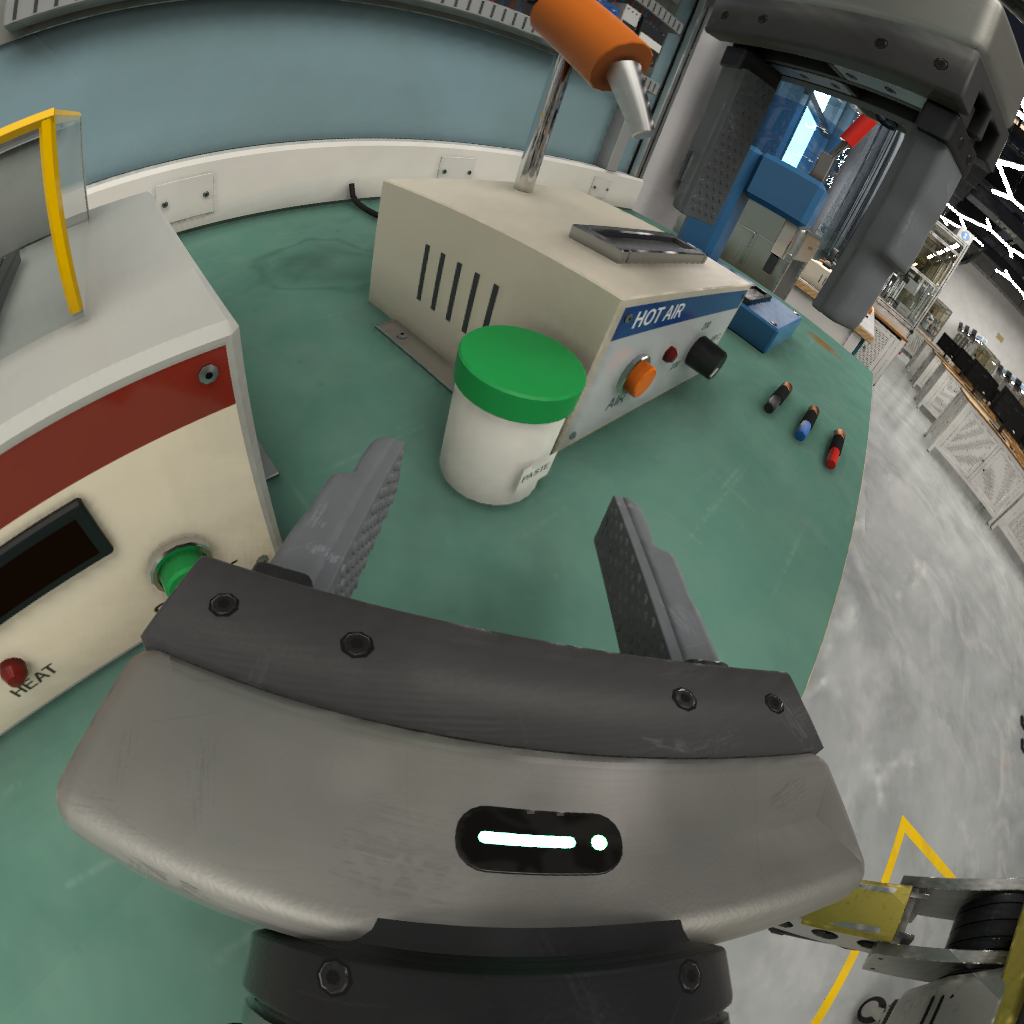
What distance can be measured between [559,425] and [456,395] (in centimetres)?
4.6

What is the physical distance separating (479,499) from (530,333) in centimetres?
8.2

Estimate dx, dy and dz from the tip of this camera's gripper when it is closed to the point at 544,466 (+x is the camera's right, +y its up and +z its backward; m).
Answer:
(0.018, 0.015, -0.058)

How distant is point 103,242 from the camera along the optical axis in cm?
10.6

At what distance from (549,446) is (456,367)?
0.179 feet

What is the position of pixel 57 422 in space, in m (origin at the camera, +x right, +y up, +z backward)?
(-0.102, 0.020, -0.063)

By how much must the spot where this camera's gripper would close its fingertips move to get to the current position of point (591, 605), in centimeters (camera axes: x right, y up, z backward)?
(3.8, -4.9, -4.4)

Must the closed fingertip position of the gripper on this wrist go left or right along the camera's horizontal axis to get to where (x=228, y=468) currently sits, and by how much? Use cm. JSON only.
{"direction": "left", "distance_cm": 8.3}

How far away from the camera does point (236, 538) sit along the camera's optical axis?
13.8 centimetres

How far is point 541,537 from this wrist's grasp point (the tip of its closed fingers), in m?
0.066

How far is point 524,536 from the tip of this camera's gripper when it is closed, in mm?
62

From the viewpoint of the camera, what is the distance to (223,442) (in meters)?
0.109

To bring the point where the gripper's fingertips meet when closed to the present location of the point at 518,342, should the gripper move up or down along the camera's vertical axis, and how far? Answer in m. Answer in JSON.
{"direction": "up", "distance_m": 0.068}

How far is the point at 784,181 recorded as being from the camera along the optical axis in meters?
0.393

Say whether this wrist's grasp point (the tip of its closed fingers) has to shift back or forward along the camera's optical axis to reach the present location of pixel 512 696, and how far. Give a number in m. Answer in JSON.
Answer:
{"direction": "back", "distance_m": 0.095}

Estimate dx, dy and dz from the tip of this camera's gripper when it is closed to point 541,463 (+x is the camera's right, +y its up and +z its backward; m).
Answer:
(0.016, 0.016, -0.052)

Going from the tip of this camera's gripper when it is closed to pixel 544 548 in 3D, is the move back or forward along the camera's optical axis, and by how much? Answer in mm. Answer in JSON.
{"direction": "forward", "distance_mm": 58}

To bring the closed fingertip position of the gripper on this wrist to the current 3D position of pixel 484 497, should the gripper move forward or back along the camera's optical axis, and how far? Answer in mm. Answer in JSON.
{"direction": "forward", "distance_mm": 59}

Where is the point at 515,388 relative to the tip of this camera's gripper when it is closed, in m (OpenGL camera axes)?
(0.004, 0.040, -0.012)

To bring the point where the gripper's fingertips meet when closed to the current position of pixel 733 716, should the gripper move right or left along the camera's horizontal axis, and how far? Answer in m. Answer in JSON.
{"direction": "right", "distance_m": 0.039}
